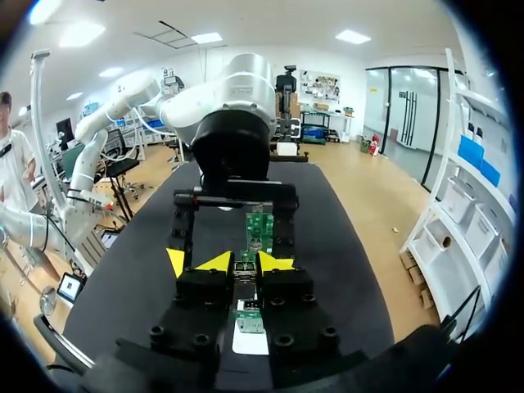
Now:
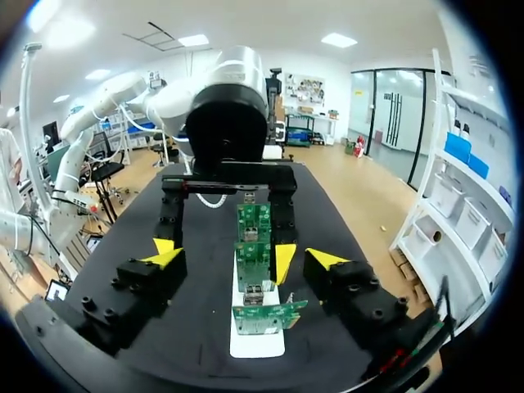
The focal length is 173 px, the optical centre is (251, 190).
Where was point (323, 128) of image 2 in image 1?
[339, 126]
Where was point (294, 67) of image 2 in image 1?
[309, 63]
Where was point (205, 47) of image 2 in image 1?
[219, 44]
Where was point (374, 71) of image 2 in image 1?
[389, 69]
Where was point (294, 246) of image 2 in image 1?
[291, 260]
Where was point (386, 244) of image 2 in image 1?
[396, 246]
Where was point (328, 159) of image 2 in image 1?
[343, 157]
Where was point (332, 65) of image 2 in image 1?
[347, 62]
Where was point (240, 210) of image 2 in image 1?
[248, 218]
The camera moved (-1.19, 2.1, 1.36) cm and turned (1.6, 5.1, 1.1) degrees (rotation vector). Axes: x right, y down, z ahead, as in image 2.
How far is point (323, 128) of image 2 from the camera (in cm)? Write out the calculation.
Same point in image 1: (339, 126)
Lens distortion: too large to triangulate
Depth: about 405.1 cm
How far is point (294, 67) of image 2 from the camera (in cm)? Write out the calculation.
Same point in image 1: (309, 63)
Lens distortion: too large to triangulate
Depth: about 326.8 cm
